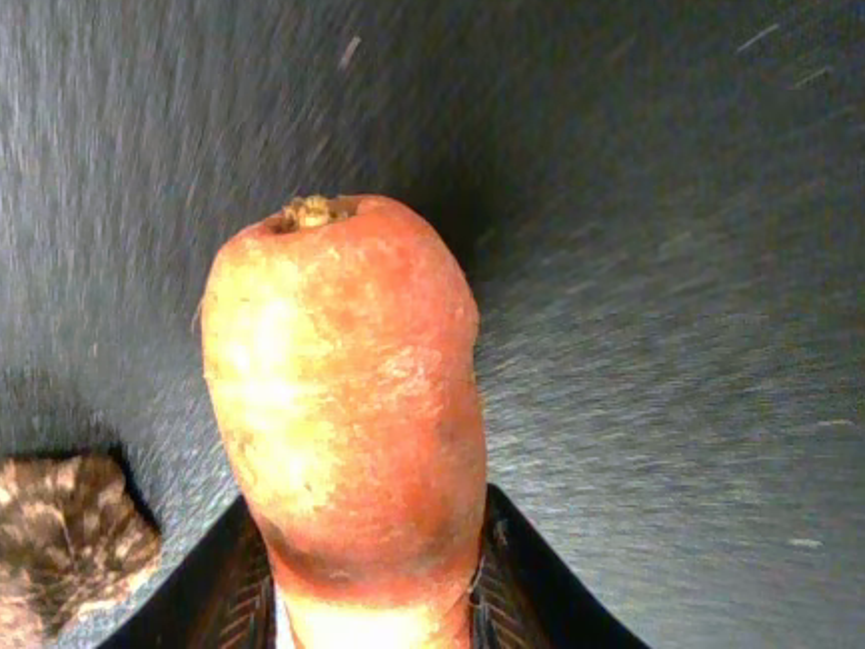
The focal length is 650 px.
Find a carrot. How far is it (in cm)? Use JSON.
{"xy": [344, 400], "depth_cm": 6.8}
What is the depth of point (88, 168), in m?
0.097
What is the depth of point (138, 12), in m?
0.090
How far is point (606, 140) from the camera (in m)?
0.099
